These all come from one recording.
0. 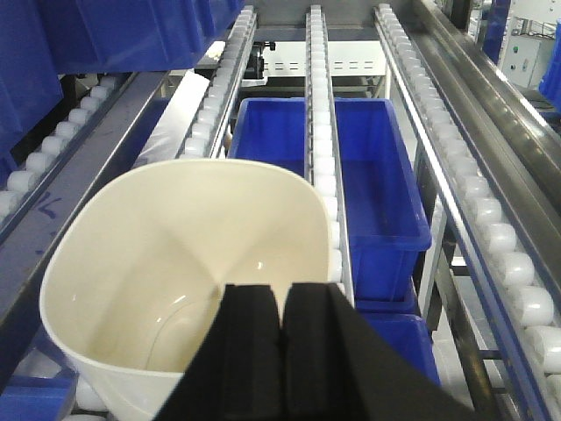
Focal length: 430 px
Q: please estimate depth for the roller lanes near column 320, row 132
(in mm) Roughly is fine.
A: Its depth is about 529 mm.
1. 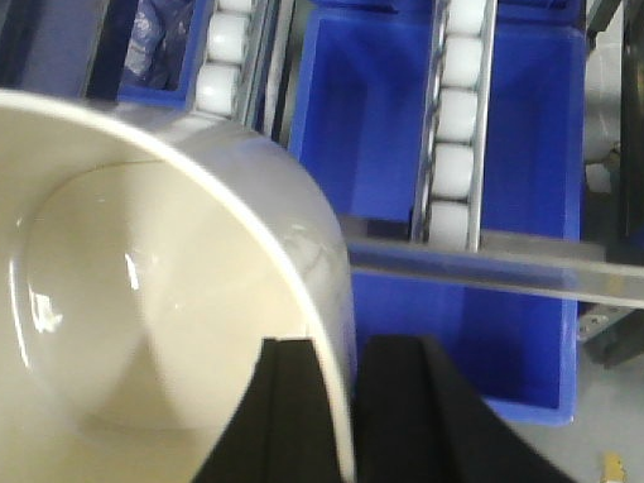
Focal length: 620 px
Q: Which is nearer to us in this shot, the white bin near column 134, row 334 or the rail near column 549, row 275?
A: The white bin, it seems.
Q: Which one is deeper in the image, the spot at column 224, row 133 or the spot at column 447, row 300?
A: Looks like the spot at column 447, row 300.
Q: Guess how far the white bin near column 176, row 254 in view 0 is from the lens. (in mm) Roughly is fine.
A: It's roughly 283 mm from the lens.
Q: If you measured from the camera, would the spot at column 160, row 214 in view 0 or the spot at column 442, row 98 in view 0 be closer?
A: The spot at column 160, row 214 in view 0 is in front.
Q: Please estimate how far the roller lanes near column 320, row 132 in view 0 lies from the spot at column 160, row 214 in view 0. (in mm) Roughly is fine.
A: The distance is about 300 mm.
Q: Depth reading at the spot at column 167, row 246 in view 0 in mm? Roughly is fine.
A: Roughly 279 mm.
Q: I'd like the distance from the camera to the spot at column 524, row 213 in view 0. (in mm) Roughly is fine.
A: The spot at column 524, row 213 in view 0 sits about 399 mm away.
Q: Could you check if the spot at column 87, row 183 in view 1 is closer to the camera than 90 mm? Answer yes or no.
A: No.
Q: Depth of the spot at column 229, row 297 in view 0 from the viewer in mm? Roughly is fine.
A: That's 101 mm.
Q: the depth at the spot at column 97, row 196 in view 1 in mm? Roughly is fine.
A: That's 169 mm.
